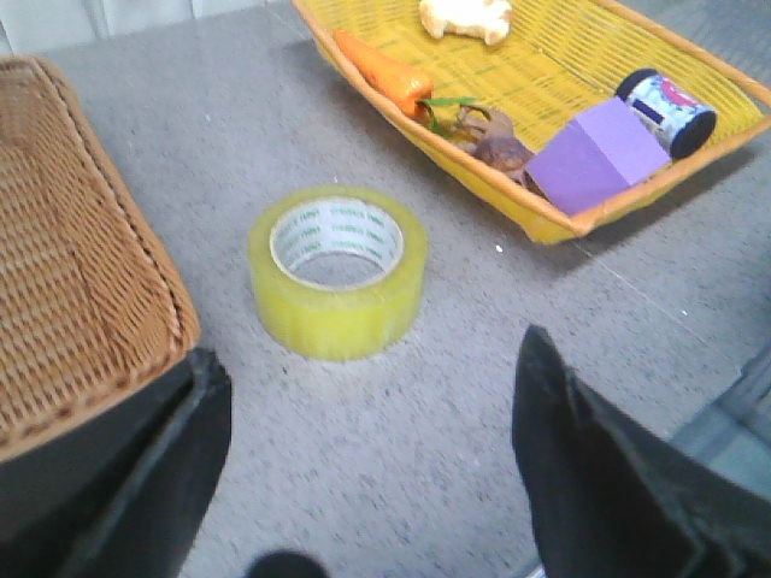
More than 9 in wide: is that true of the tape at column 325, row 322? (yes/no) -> No.
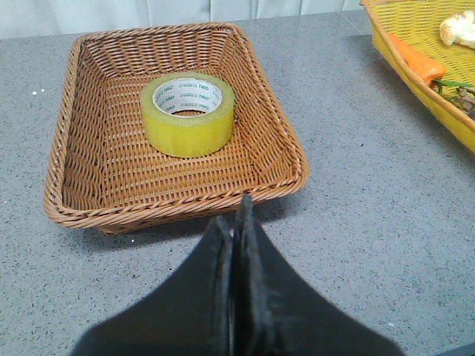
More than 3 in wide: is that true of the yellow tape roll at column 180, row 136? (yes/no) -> Yes.
